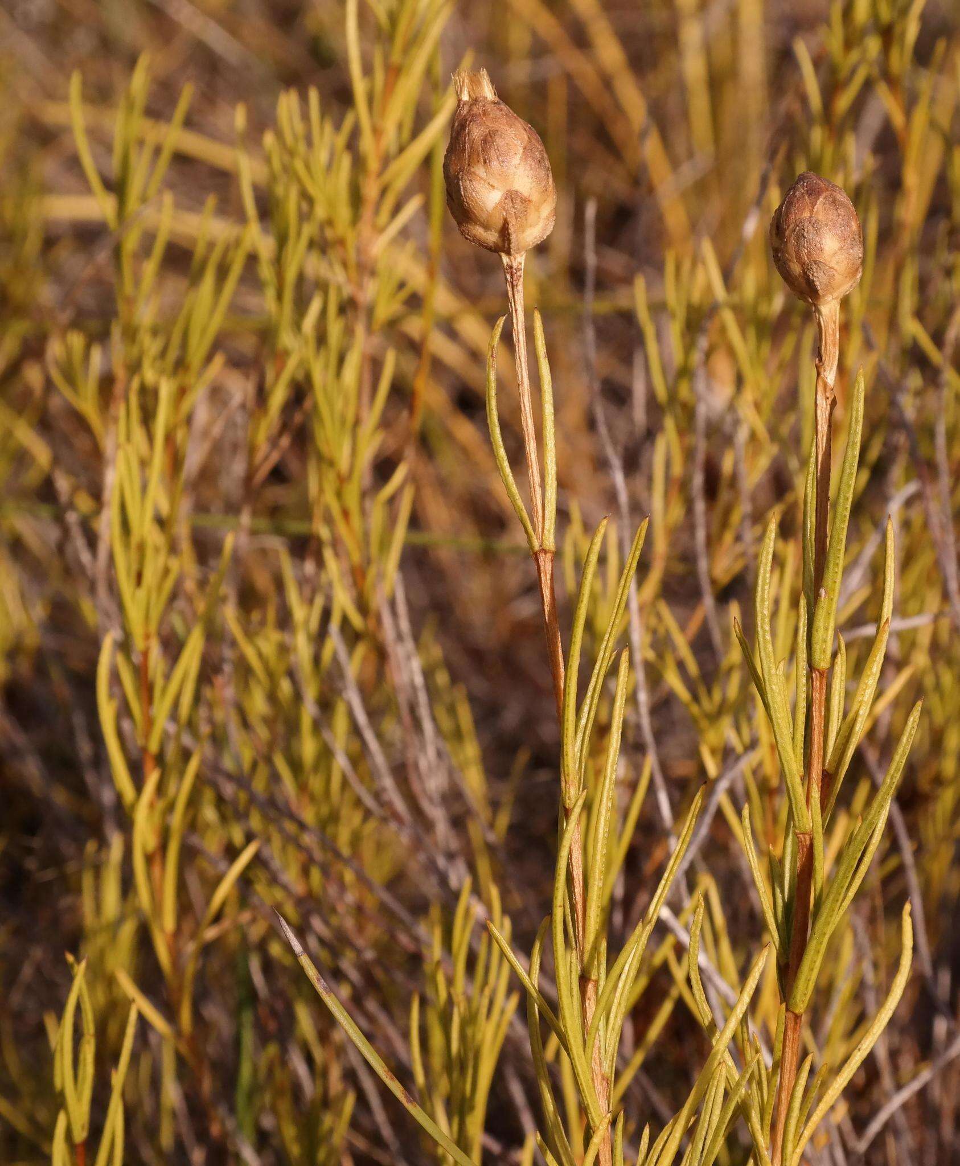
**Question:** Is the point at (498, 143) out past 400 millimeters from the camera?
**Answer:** nope

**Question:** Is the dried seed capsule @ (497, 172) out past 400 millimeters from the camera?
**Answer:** nope

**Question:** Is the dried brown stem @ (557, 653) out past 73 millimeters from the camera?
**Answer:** yep

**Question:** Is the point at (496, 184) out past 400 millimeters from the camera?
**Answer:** nope

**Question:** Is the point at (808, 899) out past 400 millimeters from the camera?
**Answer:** nope

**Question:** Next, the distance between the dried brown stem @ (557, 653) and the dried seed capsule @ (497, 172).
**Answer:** 2.0 inches

